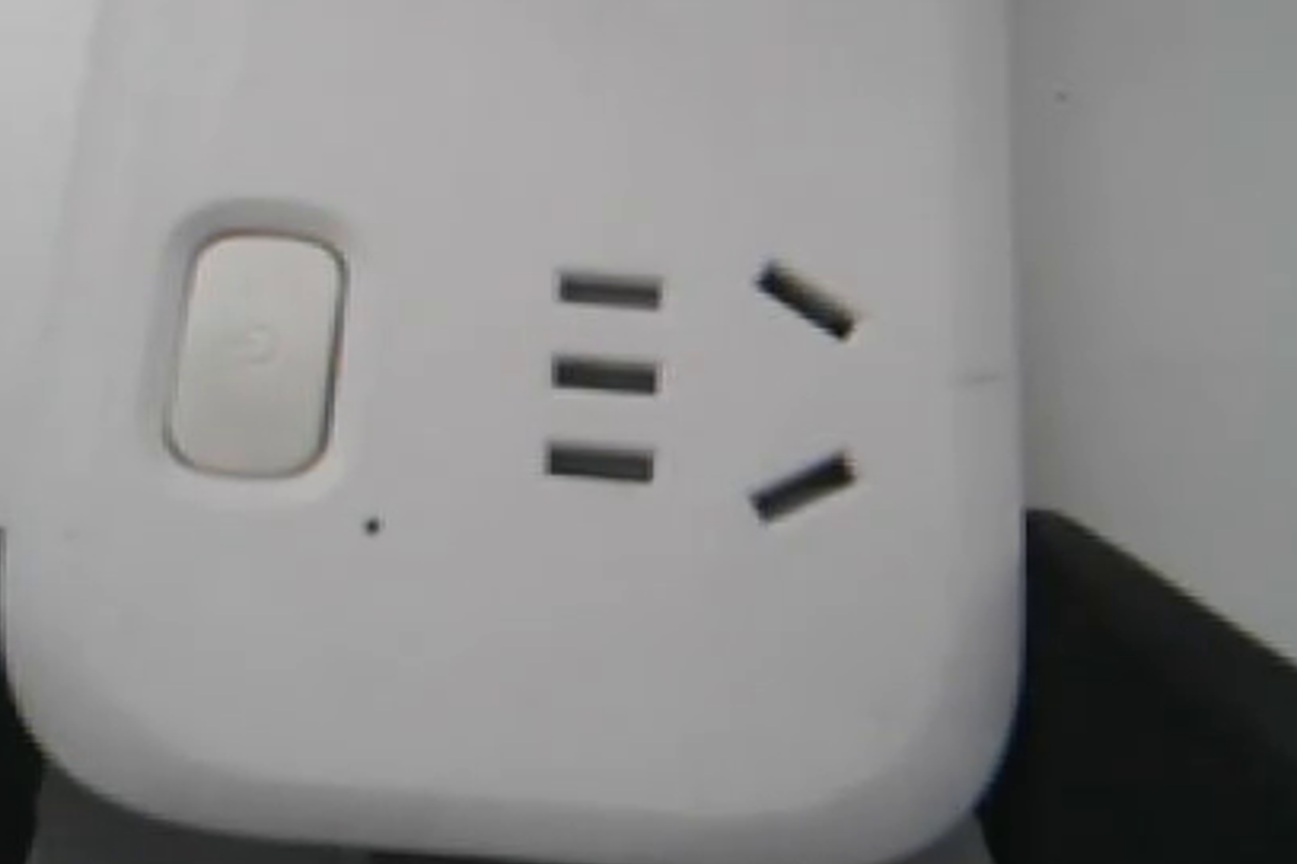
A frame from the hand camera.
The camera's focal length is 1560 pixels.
If you're looking at the power strip in the image and want to look at the switch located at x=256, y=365 next, which way do you shift your gaze, left or right?
[1] left [2] right
Answer:
[1]
If you packed items into a bag while scanning the picture left to right, would the switch go in after the power strip?
[1] yes [2] no
Answer:
[2]
